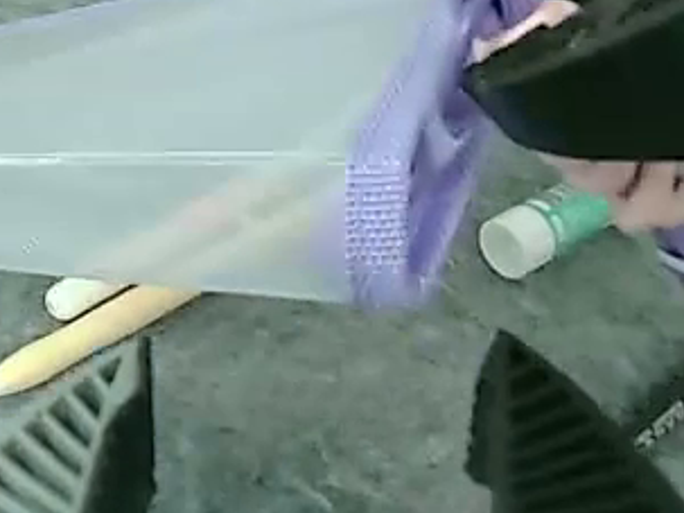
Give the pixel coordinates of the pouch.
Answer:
(80,134)

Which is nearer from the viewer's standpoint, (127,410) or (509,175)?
(127,410)

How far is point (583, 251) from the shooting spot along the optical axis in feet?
1.119

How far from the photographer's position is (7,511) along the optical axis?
9.5 centimetres

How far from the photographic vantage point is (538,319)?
32.2 cm

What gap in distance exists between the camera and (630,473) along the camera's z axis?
0.349 ft

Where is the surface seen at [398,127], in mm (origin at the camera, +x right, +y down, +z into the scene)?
(9, -21, 166)

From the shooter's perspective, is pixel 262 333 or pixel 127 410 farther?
pixel 262 333

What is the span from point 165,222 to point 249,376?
11.5 cm

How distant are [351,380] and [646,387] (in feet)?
0.291

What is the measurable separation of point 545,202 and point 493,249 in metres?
0.022

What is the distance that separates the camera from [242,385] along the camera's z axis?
28.8cm

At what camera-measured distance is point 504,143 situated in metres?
0.364

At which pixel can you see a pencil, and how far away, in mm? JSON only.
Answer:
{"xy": [80, 337], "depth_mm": 279}

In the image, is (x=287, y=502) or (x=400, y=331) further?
(x=400, y=331)

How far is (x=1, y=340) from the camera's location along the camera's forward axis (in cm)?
28.1

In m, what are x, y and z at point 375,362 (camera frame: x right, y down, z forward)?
(0.010, 0.031, 0.301)

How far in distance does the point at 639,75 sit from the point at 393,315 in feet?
0.650

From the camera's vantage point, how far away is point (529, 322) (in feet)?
1.051
